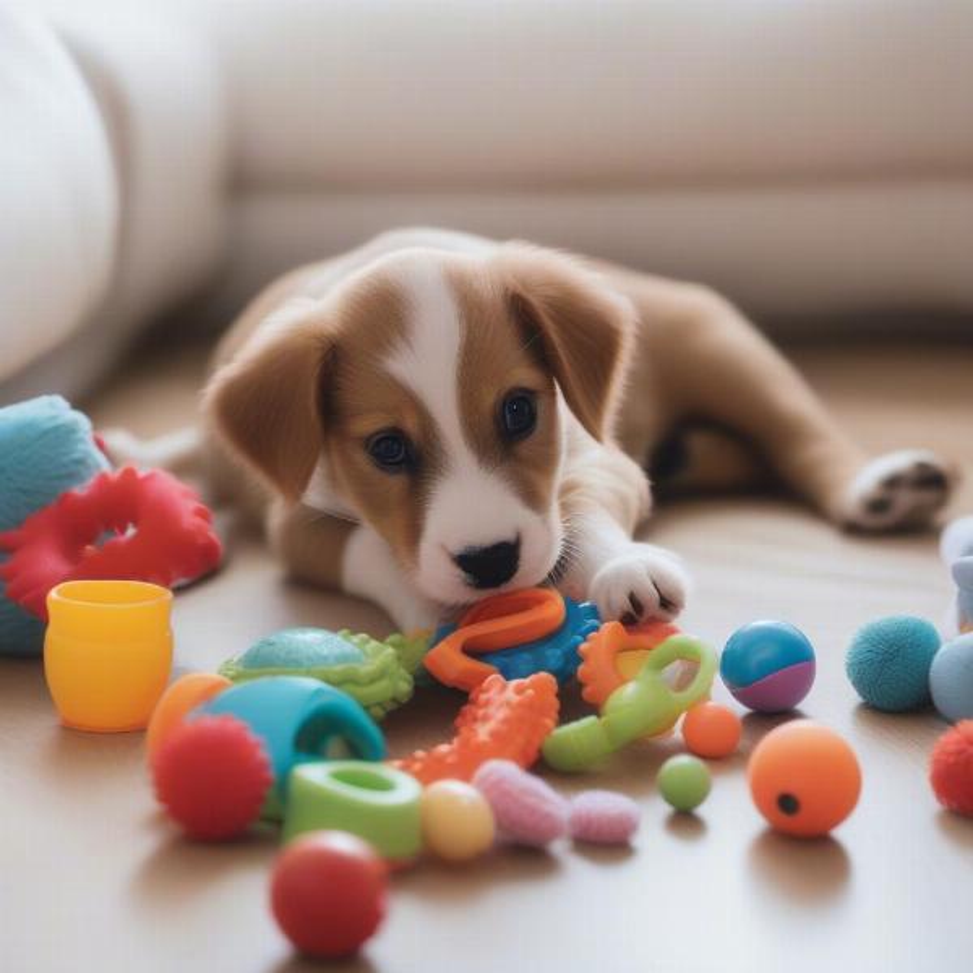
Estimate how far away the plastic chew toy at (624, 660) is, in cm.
91.8
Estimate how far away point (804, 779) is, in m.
0.818
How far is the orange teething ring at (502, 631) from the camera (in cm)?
93.6
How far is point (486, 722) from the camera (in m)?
0.859
